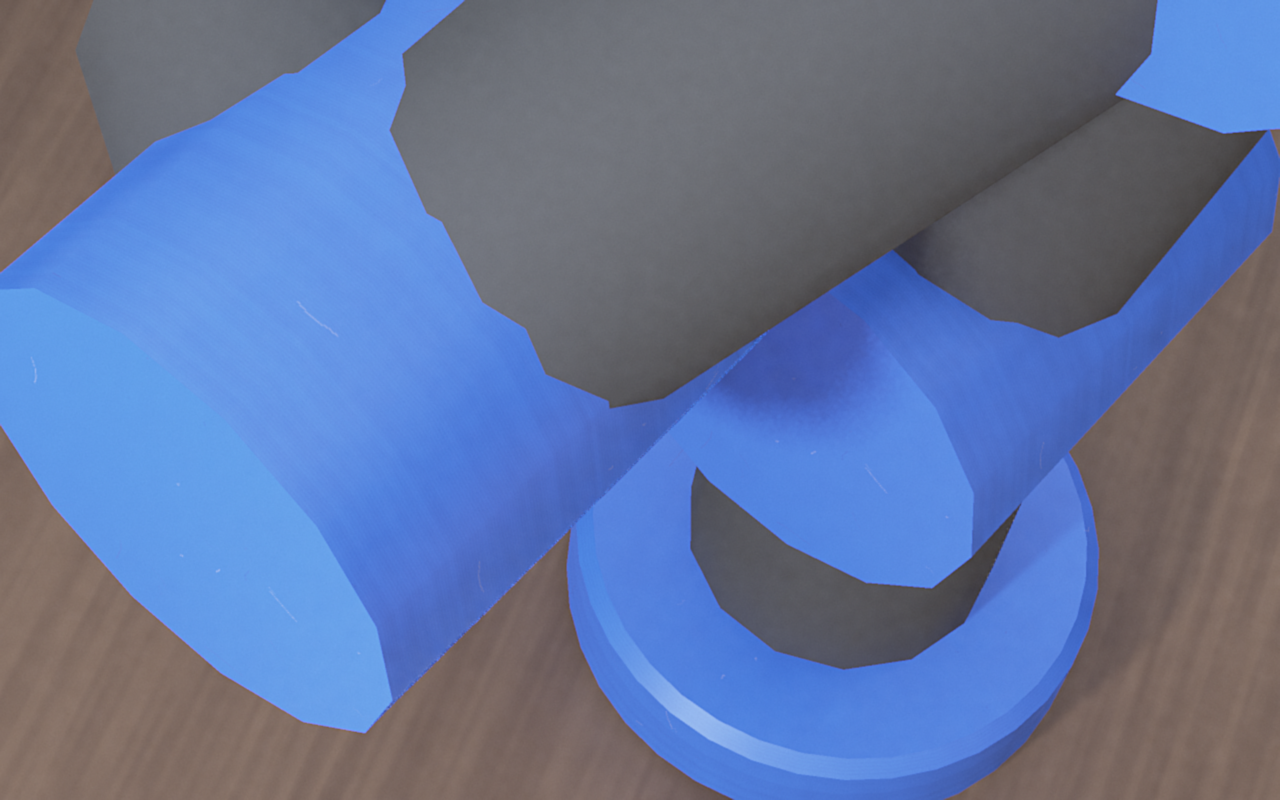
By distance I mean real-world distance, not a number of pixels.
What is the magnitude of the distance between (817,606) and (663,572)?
0.051m

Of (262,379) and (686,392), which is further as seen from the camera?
(686,392)

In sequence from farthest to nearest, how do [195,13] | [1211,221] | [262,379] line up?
[1211,221], [195,13], [262,379]

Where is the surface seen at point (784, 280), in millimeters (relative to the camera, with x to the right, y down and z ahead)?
(25, -21, 586)

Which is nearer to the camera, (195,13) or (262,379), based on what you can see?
(262,379)

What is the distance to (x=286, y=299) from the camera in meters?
0.570

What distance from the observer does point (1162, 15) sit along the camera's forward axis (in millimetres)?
554

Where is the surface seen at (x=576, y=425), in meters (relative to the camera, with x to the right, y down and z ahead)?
(-0.011, 0.004, 0.596)

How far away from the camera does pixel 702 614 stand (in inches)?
33.91

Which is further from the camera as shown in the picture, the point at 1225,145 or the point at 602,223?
the point at 1225,145

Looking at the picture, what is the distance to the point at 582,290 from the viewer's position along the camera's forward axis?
0.580m

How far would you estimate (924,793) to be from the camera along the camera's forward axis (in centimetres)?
86.6

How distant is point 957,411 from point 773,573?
146 mm

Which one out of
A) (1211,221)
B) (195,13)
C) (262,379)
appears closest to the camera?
(262,379)

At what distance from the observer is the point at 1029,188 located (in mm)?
650

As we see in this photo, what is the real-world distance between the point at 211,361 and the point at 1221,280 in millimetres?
281

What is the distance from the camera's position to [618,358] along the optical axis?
59.1 cm

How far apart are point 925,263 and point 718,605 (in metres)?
0.197

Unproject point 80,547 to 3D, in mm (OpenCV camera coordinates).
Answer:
(-147, 39, 890)

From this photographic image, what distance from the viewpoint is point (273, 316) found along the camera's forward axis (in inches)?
22.37

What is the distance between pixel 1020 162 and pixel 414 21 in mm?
111

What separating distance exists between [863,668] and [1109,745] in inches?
3.14

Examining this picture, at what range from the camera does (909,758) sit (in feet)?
2.785
